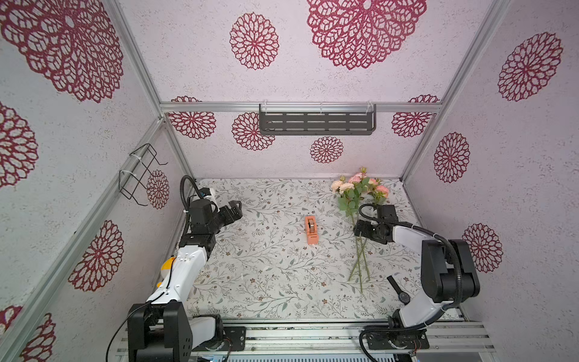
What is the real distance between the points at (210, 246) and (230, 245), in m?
0.384
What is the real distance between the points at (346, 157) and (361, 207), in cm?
40.5
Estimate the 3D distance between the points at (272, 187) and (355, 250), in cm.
52.9
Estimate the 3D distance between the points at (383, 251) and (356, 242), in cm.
11.8
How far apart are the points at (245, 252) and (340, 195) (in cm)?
55.9
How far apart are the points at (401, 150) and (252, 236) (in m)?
0.862
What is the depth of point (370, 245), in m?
0.985
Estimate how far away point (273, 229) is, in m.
1.035
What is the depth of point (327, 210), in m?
1.111
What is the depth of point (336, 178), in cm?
126.6
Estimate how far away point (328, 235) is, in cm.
101.9
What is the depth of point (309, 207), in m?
1.123
